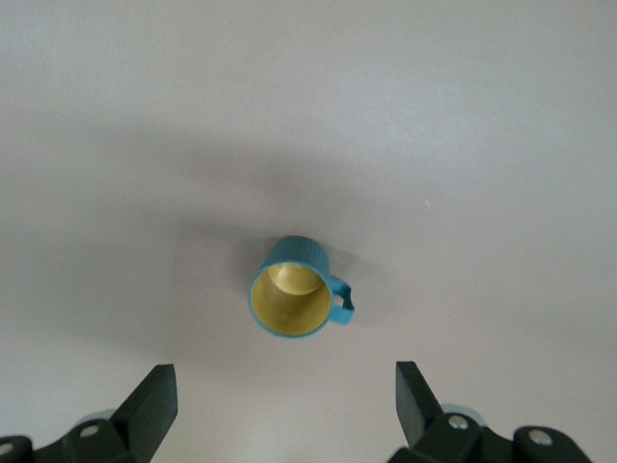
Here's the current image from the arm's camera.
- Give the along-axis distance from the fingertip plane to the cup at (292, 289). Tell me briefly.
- The cup at (292, 289): 27.6 cm.
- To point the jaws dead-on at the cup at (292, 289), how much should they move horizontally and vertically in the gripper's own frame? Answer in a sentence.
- Move 0.8 cm to the left and 4.0 cm down.
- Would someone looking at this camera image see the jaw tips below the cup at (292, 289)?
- Yes.
